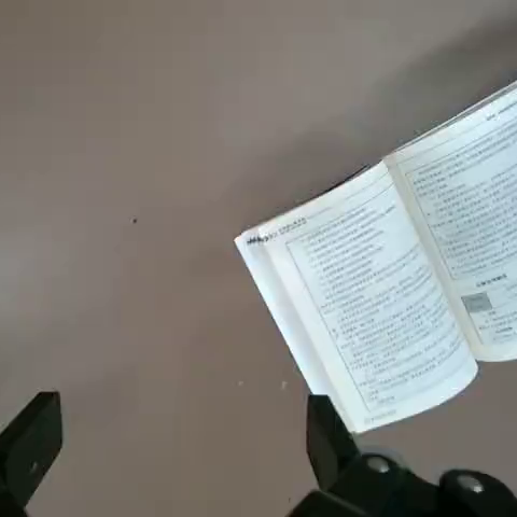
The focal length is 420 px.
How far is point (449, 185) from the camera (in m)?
0.395
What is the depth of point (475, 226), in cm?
39.9
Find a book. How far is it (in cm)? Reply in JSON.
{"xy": [402, 279], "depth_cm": 39.1}
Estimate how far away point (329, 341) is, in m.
0.404
